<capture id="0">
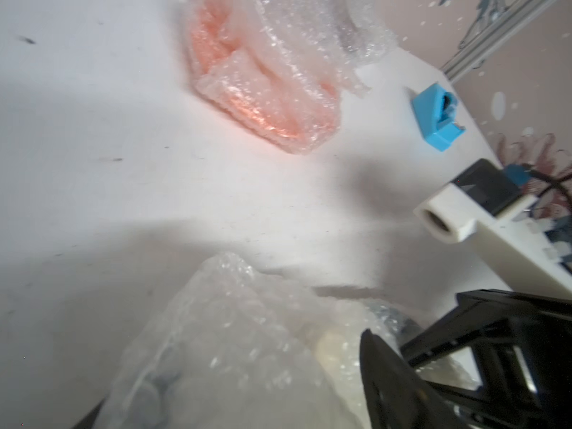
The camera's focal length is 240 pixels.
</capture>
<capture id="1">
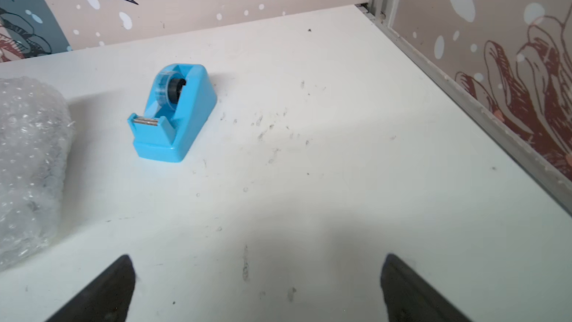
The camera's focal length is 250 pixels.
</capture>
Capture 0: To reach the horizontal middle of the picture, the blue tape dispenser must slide left.
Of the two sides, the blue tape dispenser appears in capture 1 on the left.
